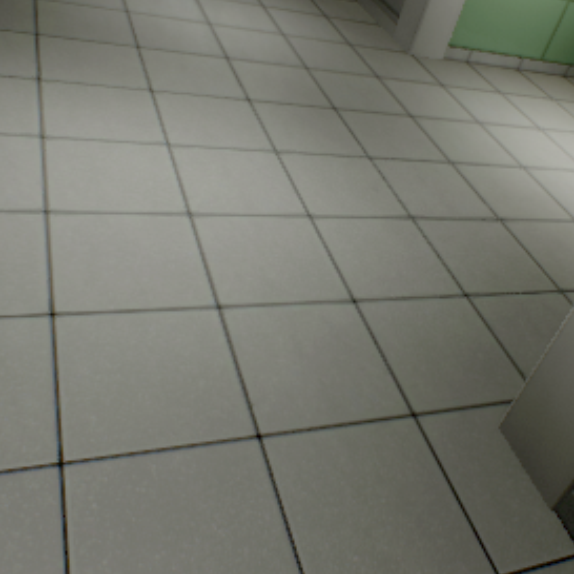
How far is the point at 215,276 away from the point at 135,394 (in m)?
0.57

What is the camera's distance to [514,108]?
14.3 feet

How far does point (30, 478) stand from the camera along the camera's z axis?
169 centimetres

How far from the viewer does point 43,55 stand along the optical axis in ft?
10.7

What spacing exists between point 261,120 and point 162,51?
2.61ft

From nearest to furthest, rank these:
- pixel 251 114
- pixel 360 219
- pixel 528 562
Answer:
1. pixel 528 562
2. pixel 360 219
3. pixel 251 114

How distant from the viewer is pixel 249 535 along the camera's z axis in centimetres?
171

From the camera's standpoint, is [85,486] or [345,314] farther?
[345,314]

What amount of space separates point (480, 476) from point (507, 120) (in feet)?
9.32

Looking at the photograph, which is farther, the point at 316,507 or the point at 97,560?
the point at 316,507

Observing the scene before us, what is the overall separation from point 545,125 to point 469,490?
3104 mm

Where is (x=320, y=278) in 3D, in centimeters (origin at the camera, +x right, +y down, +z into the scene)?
(13, -4, 249)

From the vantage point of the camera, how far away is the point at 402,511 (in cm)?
185

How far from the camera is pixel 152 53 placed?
11.7ft

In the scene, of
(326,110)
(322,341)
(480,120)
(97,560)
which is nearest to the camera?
(97,560)

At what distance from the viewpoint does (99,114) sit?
2.97 meters

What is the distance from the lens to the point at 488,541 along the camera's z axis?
6.04ft

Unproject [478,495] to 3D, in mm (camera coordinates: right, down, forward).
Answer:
(545, 572, 1942)

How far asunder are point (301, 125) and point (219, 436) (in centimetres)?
195

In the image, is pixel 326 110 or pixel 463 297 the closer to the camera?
pixel 463 297

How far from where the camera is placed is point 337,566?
1697mm

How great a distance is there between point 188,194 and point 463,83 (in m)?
2.66

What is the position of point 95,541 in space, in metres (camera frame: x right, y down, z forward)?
(-0.41, 0.55, 1.61)
